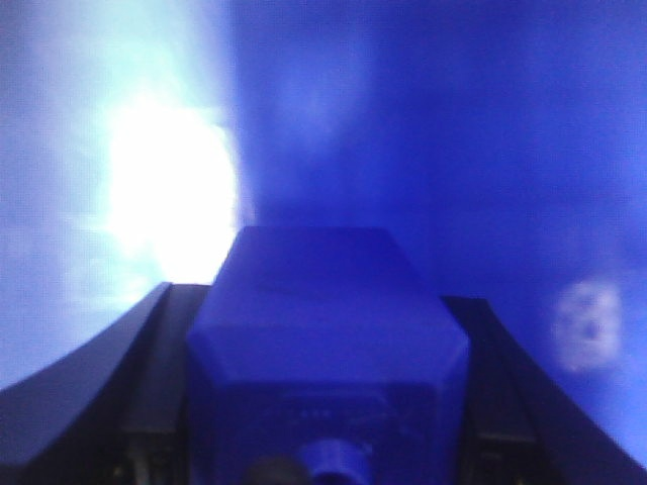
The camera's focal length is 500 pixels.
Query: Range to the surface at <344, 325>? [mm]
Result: It's about 75 millimetres away.
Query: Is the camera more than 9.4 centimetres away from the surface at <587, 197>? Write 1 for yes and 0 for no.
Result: 1
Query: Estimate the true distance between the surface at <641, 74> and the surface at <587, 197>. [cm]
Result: Approximately 4.6 centimetres.
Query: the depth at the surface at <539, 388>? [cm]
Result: The depth is 8.3 centimetres.
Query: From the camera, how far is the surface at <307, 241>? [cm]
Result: About 12.1 centimetres.
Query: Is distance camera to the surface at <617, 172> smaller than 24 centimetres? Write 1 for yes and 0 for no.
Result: 1
